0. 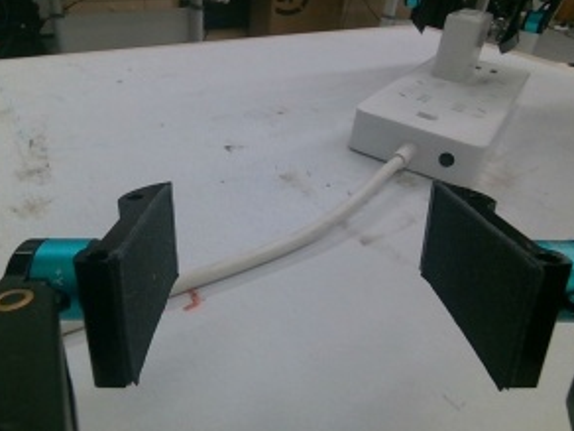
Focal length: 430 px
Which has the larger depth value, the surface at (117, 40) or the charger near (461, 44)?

Depth comparison of the surface at (117, 40) and the charger near (461, 44): the farther is the surface at (117, 40).

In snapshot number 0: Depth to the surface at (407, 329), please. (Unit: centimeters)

The surface at (407, 329) lies at roughly 17.7 cm from the camera.

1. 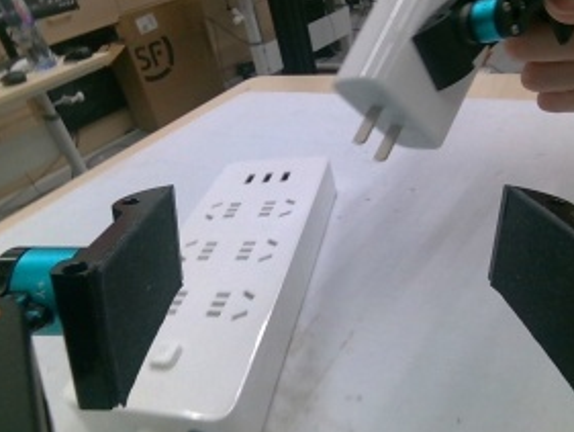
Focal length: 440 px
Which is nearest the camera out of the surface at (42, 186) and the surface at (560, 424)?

Depth-wise, of the surface at (42, 186) and the surface at (560, 424), the nearer is the surface at (560, 424).

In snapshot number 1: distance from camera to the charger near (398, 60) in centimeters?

The camera depth at the charger near (398, 60) is 15.7 cm.

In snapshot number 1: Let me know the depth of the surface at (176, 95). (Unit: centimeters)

From the look of it, the surface at (176, 95) is 261.0 cm from the camera.

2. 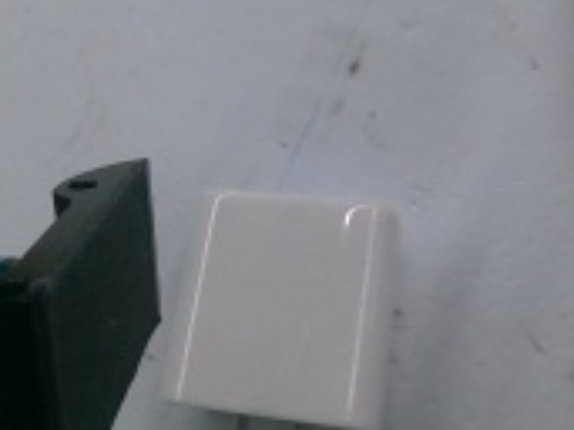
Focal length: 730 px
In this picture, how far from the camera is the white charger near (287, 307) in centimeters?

The white charger near (287, 307) sits 15.6 cm from the camera.

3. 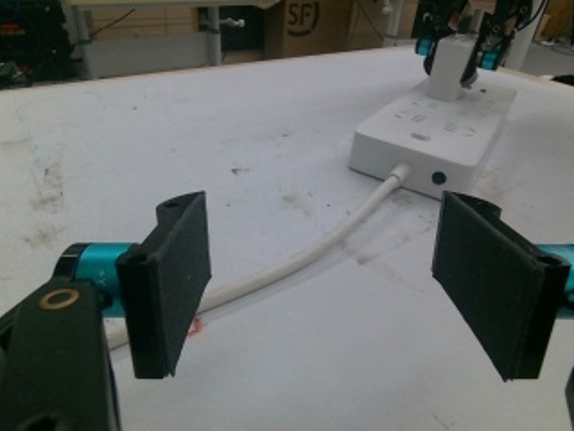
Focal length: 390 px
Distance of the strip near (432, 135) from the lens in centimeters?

Along the camera's viewing axis, the strip near (432, 135) is 27.9 cm out.

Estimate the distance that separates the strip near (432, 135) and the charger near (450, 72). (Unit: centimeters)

From the strip near (432, 135) to the charger near (450, 72) it is 9.5 cm.

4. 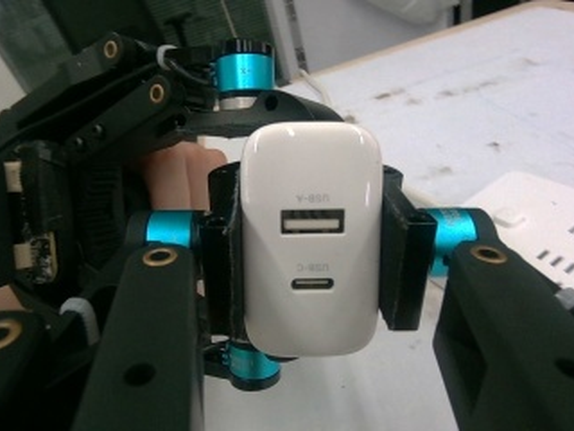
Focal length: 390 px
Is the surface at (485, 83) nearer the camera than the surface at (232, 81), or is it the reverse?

Between the surface at (485, 83) and the surface at (232, 81), the one that comes first in depth is the surface at (232, 81).

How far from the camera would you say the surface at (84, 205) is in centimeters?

From where the picture was taken, the surface at (84, 205) is about 12.8 cm away.

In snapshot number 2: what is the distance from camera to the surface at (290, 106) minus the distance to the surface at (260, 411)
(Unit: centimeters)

Along the optical axis, the surface at (290, 106) is offset behind the surface at (260, 411) by 5.1 cm.

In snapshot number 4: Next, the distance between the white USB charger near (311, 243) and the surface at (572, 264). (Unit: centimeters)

distance from the white USB charger near (311, 243) to the surface at (572, 264) is roughly 16.5 cm

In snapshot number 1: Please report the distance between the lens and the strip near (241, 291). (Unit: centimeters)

Looking through the camera, the strip near (241, 291) is about 22.8 cm away.

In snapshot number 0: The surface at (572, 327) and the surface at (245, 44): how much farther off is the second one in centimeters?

Relative to the surface at (572, 327), the surface at (245, 44) is further back by 31.7 cm.

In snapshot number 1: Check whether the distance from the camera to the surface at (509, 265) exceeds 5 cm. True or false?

true

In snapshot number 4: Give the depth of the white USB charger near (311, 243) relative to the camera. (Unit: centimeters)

The white USB charger near (311, 243) has a depth from the camera of 8.5 cm.

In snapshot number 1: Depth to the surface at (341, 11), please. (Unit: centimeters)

Measured from the camera, the surface at (341, 11) is 267.2 cm away.

